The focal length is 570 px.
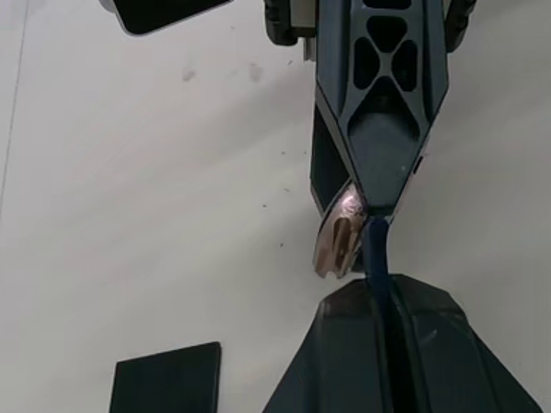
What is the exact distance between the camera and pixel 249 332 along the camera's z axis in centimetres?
25.1

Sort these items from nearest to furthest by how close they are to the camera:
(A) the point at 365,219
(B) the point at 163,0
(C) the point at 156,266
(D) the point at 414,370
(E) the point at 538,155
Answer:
(D) the point at 414,370, (A) the point at 365,219, (B) the point at 163,0, (E) the point at 538,155, (C) the point at 156,266

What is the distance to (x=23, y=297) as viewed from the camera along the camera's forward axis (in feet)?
1.14

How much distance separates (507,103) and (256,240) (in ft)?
0.43

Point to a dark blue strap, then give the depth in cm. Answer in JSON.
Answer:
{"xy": [378, 260], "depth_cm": 9.2}

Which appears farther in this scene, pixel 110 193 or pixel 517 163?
pixel 110 193

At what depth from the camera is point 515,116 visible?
0.778 feet

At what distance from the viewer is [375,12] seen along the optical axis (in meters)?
0.12

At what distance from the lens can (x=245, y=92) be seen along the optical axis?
13.27 inches

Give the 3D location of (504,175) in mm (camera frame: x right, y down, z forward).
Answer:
(94, -13, 224)

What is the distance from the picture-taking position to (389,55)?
0.378 feet

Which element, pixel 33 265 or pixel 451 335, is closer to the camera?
pixel 451 335

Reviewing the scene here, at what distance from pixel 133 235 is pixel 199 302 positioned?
0.233 ft

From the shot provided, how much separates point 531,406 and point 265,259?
20.6cm

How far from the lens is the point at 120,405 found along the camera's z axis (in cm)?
26.3

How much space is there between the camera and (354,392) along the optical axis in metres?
0.06

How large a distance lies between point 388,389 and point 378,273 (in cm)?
2.8

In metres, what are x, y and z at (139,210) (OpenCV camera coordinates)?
(-0.076, 0.003, 0.332)
